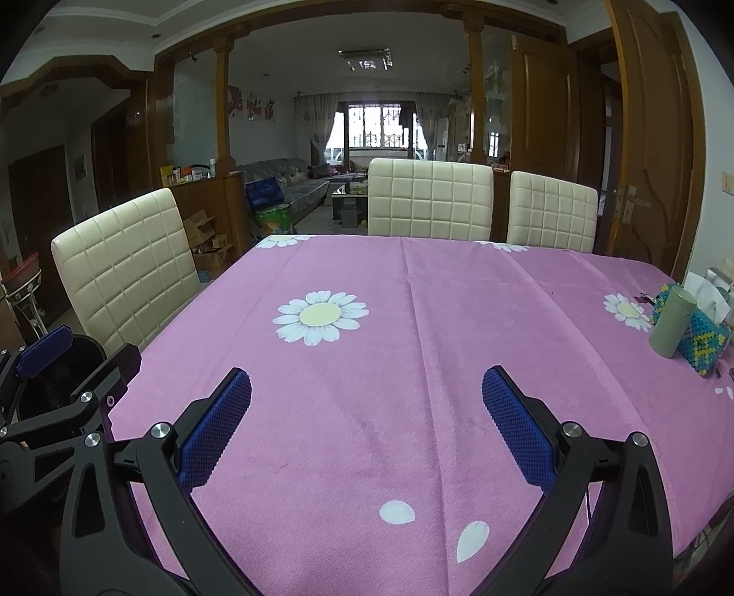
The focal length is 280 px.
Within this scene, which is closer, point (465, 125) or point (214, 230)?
point (214, 230)

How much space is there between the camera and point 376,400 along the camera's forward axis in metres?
0.273

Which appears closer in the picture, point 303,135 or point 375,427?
point 375,427

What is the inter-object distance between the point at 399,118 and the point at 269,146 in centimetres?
260.0

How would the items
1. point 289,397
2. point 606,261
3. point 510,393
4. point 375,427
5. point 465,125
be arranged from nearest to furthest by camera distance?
point 510,393
point 375,427
point 289,397
point 606,261
point 465,125

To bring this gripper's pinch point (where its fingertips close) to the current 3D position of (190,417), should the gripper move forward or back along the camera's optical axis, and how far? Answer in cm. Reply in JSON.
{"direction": "back", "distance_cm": 5.8}

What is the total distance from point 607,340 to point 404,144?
5.678 m

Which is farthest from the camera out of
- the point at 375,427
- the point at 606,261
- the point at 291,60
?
the point at 291,60

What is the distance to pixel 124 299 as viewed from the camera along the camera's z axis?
0.463m

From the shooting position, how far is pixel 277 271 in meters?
0.546

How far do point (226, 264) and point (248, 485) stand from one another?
2.402 metres

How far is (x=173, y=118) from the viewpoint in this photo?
1.877m

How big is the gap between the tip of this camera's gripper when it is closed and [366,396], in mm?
162

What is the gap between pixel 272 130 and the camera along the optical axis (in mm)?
4135

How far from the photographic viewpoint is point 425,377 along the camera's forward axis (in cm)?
29.9

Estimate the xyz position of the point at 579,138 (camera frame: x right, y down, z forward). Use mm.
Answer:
(1563, -1147, 1392)

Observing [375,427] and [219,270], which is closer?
[375,427]

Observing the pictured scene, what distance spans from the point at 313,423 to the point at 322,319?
0.176 meters

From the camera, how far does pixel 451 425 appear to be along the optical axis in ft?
0.792

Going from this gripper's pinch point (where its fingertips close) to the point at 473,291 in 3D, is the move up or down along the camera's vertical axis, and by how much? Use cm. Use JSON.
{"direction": "up", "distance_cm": 4.2}

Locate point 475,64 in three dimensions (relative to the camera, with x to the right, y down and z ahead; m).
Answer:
(0.789, -1.667, 1.428)

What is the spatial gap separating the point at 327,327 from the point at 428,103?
580.2 centimetres

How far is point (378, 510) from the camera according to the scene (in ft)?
0.559

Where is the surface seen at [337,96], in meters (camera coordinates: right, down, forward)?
(-0.579, -4.015, 4.679)

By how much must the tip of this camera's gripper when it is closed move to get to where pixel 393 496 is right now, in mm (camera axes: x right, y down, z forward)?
(21, 123, 52)

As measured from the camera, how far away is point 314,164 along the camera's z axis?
5346mm

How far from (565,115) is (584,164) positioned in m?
0.400
